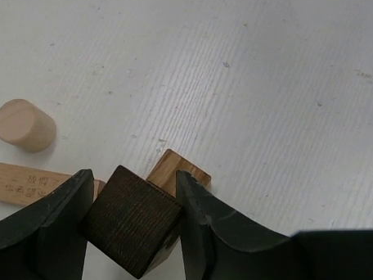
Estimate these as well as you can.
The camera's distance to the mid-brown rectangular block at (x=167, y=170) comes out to 17.7 centimeters.
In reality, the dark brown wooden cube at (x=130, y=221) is 2.9 centimeters wide.
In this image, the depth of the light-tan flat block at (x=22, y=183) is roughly 20.6 centimeters.
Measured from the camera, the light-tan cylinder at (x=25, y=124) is 19.8 centimeters away.
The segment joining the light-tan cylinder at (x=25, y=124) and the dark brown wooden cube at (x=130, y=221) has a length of 11.6 centimeters.
